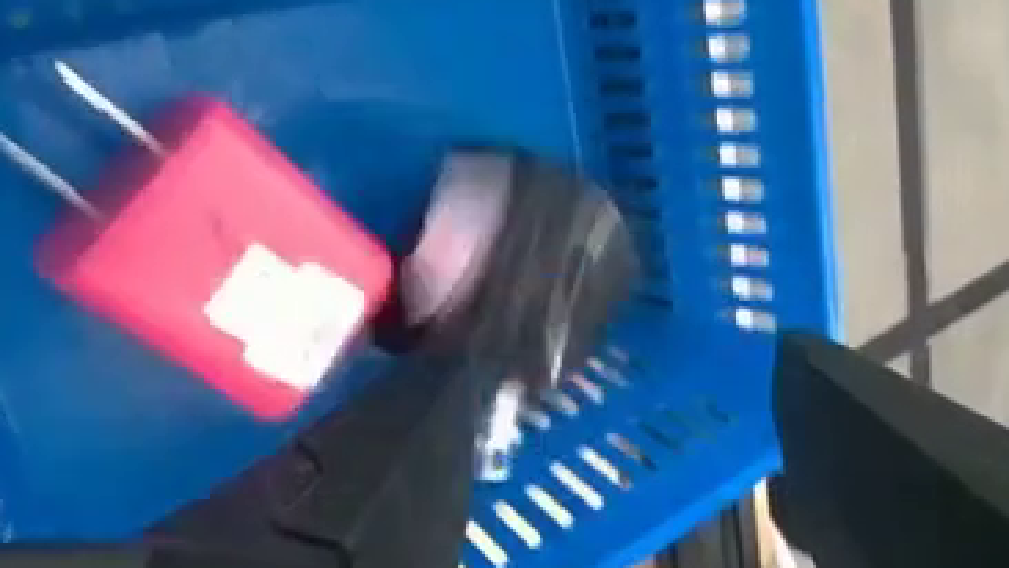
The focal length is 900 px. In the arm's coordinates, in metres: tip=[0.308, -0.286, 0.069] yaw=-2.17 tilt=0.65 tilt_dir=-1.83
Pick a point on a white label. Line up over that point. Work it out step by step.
White label: pixel (288, 315)
Spot straight below the gripper: (414, 273)
Gap right in the image ≈ -0.026 m
Gap up in the image ≈ -0.001 m
Image right, in the arm's axes = (cos(yaw), sin(yaw)) = (cos(-2.17), sin(-2.17)) = (-0.564, -0.826)
Image up, in the arm's axes = (-sin(yaw), cos(yaw)) = (0.826, -0.564)
Move = gap right × image right + gap up × image up = -0.026 × (-0.564, -0.826) + (-0.001) × (0.826, -0.564) = (0.014, 0.022) m
Goal = tip + move = (0.308, -0.286) + (0.014, 0.022) = (0.322, -0.264) m
Length of the move = √(0.014² + 0.022²) = 0.026 m
Lined up before the move (within 0.02 m)? 0.026 ≥ 0.02, so no
